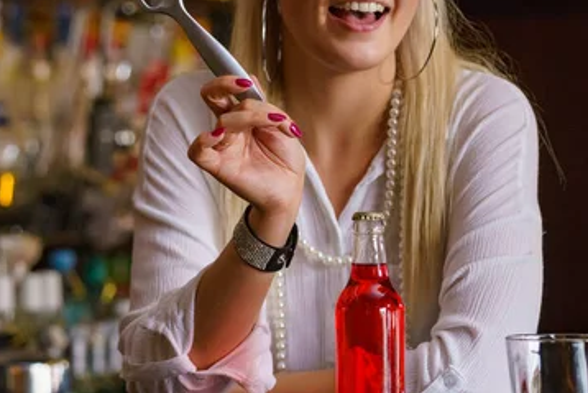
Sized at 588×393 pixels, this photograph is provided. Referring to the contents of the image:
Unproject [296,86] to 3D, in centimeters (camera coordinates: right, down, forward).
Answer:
(0, -14, 226)

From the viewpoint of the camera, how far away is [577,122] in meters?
5.33

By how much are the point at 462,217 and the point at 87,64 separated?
7.40 ft

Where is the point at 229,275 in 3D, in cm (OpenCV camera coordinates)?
(-7, 8, 185)

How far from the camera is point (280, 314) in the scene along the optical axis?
2159 millimetres

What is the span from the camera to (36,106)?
4.05 m

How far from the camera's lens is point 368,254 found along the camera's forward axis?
5.42 feet

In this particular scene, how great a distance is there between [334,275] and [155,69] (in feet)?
7.42

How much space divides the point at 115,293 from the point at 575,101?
1778 mm

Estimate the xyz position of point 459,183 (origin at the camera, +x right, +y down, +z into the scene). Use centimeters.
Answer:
(20, -2, 214)

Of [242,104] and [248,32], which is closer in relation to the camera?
[242,104]

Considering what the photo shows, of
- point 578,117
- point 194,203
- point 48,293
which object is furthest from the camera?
point 578,117

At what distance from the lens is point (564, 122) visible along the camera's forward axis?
534 centimetres

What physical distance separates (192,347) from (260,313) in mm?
91

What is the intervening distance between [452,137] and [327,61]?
192 mm

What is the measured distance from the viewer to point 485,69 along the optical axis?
2311 millimetres

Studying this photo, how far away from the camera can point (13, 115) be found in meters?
3.97

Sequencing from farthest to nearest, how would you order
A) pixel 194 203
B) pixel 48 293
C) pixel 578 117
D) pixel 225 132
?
pixel 578 117 → pixel 48 293 → pixel 194 203 → pixel 225 132

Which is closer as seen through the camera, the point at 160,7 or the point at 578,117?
the point at 160,7

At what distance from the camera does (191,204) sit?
2158 millimetres

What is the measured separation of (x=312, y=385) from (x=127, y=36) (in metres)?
2.50

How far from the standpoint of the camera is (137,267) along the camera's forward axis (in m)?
2.14

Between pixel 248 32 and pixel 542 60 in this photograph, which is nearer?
pixel 248 32
